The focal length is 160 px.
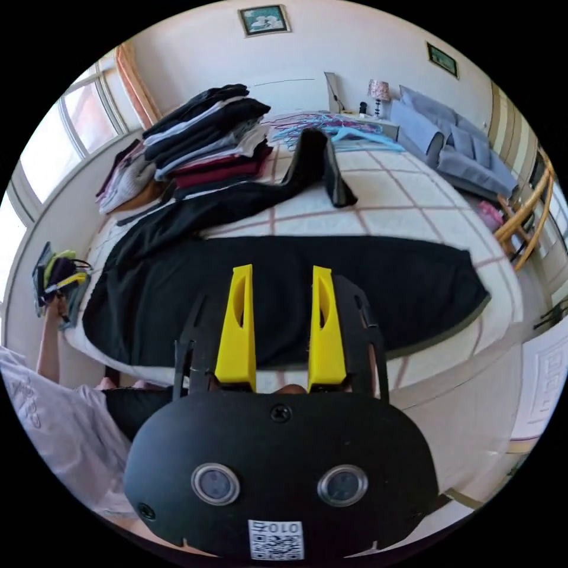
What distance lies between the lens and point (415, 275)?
212mm

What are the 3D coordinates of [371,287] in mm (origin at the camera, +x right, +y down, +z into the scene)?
(126, -5, 223)

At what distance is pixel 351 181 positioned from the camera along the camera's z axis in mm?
369

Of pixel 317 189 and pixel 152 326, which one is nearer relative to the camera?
pixel 152 326

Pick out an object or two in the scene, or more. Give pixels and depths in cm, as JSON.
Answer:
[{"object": "bed", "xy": [426, 219], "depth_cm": 27.8}]

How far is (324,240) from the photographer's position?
27.1 cm

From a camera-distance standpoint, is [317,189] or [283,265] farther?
[317,189]

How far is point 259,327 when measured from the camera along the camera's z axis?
22.5 centimetres

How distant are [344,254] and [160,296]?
359 millimetres

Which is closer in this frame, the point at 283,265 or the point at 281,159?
the point at 283,265

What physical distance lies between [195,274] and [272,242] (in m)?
0.16

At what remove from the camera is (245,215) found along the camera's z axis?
0.35 metres

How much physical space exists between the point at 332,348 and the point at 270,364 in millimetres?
171

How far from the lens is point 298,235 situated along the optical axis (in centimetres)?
28.6

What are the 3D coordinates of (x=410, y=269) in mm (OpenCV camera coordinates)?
(201, -34, 218)

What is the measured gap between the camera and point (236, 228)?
34.2 centimetres

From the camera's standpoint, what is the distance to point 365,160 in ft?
1.39

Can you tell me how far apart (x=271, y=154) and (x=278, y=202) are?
0.38 m
